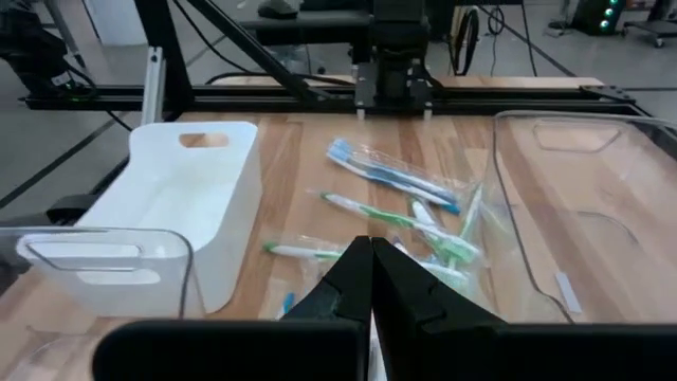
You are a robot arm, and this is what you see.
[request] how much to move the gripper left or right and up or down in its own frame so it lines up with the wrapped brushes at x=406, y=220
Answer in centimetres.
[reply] 5.8 centimetres to the right, 9.3 centimetres down
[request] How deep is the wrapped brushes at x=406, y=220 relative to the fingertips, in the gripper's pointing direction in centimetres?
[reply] approximately 22.0 centimetres
